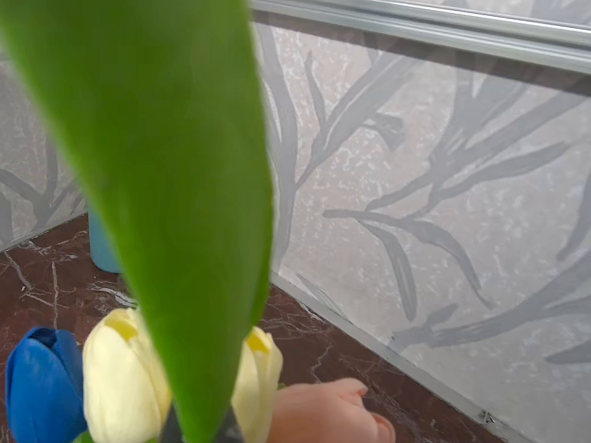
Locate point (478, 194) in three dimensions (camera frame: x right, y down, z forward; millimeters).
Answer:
(189, -30, 479)

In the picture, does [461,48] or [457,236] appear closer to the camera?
[461,48]

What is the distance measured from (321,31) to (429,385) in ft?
1.48

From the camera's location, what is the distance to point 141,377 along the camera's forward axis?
0.411 ft

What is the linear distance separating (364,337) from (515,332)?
0.18 metres

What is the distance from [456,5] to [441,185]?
0.582 feet

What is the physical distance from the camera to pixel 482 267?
20.10 inches

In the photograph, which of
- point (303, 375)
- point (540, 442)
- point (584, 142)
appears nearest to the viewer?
point (584, 142)

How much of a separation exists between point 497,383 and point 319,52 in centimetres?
43.4

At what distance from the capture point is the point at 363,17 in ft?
1.38

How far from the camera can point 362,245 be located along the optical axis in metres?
0.58

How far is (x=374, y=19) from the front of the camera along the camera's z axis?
1.365 feet

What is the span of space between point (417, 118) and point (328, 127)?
108mm

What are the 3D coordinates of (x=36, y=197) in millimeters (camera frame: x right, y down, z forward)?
(-494, -39, 640)

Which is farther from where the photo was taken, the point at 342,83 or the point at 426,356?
the point at 426,356

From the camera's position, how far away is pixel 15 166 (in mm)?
582

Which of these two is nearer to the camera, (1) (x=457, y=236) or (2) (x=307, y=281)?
(1) (x=457, y=236)

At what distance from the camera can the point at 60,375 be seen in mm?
127

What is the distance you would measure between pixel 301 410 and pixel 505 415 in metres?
0.50

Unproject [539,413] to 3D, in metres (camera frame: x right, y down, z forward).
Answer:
(0.266, 0.201, 0.544)

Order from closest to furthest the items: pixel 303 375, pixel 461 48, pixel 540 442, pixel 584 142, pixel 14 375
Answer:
pixel 14 375 → pixel 461 48 → pixel 584 142 → pixel 303 375 → pixel 540 442

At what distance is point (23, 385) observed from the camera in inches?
4.87

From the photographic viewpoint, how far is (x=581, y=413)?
0.52 meters
